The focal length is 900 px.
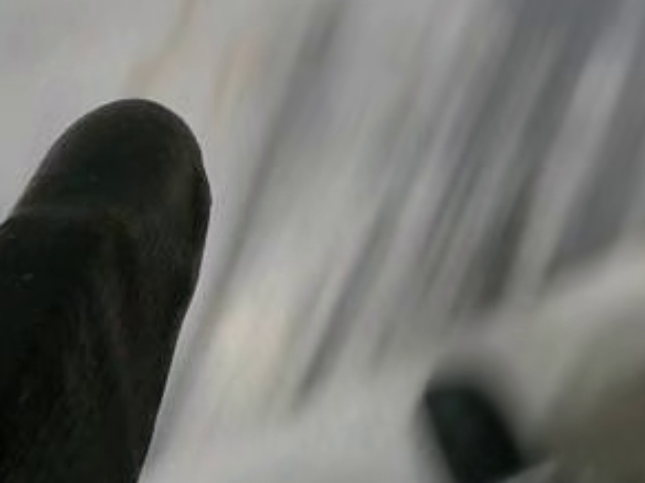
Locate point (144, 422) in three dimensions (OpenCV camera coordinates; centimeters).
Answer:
(-1.6, 1.7, 8.9)

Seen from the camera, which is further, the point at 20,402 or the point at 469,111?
the point at 469,111

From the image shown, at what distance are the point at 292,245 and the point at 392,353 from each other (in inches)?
4.15

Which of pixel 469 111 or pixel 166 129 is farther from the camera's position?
pixel 469 111

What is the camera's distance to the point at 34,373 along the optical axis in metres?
0.06

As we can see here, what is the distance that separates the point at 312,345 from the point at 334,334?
0.02m

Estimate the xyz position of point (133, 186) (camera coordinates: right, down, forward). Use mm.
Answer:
(-17, -5, 85)

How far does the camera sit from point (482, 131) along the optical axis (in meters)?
0.64

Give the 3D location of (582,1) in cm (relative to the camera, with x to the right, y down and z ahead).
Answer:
(19.0, -17.6, 62.9)

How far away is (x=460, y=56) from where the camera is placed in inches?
25.41

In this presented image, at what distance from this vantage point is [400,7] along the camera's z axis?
0.65 m

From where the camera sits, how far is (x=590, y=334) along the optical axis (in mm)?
633

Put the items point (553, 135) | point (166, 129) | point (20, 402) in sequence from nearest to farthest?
point (20, 402)
point (166, 129)
point (553, 135)

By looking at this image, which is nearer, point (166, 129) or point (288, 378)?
point (166, 129)

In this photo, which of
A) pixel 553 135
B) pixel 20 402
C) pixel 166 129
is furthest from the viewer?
pixel 553 135

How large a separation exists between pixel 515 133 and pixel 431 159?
6.4 cm

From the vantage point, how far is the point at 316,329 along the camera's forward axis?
0.66 m

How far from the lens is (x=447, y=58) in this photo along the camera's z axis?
647 mm

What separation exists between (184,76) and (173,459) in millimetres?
277

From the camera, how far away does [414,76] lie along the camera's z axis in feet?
2.14

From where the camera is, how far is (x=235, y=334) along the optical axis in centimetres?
67.0

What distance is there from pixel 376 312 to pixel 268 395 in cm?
9.7

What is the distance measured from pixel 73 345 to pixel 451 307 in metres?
0.59
